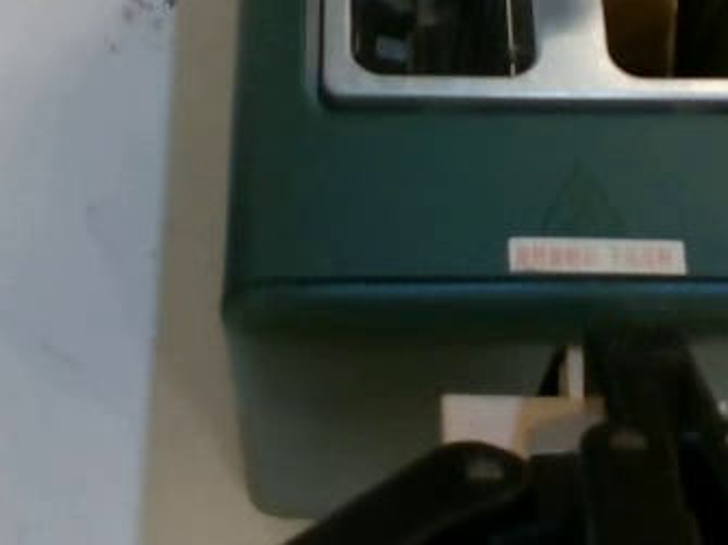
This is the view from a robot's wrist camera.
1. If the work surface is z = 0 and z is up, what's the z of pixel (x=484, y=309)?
It's 6.1in up.
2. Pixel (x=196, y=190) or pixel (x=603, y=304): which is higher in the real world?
It's pixel (x=603, y=304).
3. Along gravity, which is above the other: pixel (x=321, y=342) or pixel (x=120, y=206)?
Pixel (x=321, y=342) is higher.
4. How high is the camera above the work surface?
It's 14.1in up.
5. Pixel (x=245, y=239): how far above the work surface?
It's 6.1in up.
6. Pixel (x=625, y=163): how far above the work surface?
It's 6.2in up.
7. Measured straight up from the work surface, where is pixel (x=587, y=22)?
Its height is 6.2in.
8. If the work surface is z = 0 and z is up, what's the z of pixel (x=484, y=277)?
It's 6.2in up.
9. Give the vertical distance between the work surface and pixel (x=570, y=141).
It's 6.2in up.
